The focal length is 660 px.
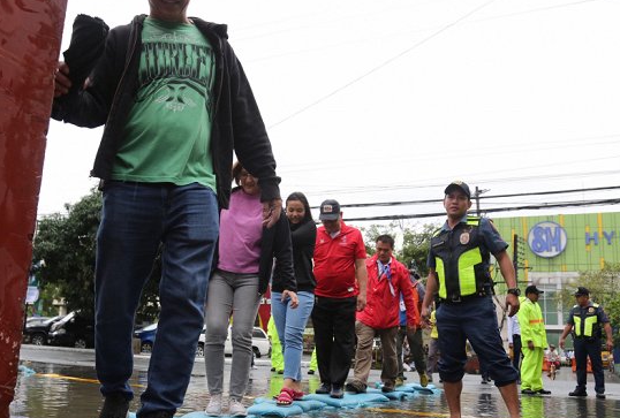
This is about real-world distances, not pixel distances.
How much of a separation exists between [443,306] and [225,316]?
5.50 ft

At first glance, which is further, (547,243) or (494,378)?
(547,243)

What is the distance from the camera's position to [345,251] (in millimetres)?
6728

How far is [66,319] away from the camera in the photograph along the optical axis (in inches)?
1095

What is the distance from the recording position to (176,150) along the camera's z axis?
2622mm

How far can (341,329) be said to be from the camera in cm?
665

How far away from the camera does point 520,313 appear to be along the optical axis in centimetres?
1170

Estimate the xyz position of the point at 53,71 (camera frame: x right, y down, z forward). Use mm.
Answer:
(-807, -432, 2042)

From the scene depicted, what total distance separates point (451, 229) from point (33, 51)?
12.6 feet

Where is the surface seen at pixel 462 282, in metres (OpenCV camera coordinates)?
(1.13, 0.55, 4.92)

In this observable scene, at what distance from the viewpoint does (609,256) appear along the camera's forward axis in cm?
4882

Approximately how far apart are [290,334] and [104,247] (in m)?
3.41

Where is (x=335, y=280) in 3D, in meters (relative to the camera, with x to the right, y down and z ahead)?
(0.26, 0.72, 6.67)

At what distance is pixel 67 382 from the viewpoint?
23.9 feet

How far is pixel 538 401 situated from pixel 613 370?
14.7 meters

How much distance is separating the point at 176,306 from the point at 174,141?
2.16 ft

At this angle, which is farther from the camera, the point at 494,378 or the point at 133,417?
the point at 494,378

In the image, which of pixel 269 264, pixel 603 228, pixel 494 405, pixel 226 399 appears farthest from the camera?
pixel 603 228

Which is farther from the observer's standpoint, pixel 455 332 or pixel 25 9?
pixel 455 332

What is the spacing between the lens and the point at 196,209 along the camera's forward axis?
2584 mm

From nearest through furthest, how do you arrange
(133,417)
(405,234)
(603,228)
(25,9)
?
(25,9) → (133,417) → (405,234) → (603,228)

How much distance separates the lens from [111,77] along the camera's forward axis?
2.76 metres

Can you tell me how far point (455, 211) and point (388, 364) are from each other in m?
3.44
